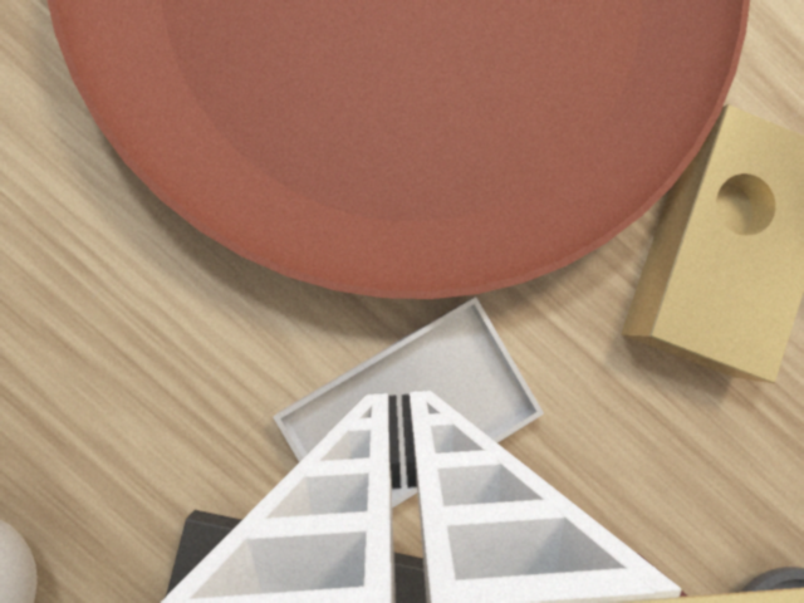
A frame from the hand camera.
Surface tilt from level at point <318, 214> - 26 deg
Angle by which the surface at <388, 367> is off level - 0 deg
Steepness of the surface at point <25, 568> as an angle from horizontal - 74 deg
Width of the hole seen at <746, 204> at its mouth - 0.9 inches
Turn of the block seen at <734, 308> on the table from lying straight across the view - 70 deg
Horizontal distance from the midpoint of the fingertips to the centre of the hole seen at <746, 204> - 5.7 inches
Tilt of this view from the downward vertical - 5 deg
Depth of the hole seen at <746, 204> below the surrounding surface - 0.4 inches
